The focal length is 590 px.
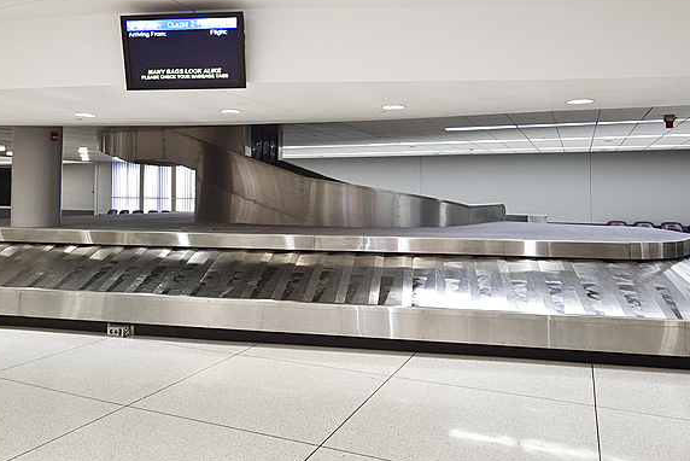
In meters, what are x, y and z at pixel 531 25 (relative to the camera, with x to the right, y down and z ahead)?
(1.69, -1.87, 5.40)

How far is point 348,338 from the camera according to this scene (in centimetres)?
668

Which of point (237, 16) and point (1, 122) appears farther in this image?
point (1, 122)

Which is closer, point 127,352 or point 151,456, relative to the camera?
point 151,456

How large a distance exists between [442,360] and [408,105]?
115 inches

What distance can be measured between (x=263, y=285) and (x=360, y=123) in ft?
21.6

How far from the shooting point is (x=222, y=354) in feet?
20.8

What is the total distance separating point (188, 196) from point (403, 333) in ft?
82.8

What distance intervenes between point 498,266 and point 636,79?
2749 millimetres

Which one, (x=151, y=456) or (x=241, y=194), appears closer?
(x=151, y=456)

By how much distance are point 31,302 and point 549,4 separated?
680 centimetres

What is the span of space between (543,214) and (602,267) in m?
15.5

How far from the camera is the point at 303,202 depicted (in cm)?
1039

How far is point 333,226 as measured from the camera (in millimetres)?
10299

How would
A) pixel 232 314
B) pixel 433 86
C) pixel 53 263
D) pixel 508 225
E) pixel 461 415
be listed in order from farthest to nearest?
pixel 508 225 → pixel 53 263 → pixel 232 314 → pixel 433 86 → pixel 461 415

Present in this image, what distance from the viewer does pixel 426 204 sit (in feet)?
37.6

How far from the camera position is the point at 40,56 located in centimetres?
583

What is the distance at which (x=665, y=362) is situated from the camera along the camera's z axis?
20.0 ft

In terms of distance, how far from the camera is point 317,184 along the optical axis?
10.3m

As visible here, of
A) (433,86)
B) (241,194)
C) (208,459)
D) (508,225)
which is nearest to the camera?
(208,459)

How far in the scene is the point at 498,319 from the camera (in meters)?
6.26

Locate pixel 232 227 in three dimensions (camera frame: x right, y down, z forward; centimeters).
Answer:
(-187, -7, 969)

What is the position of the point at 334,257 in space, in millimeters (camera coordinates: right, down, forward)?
(-151, 335, 7839)
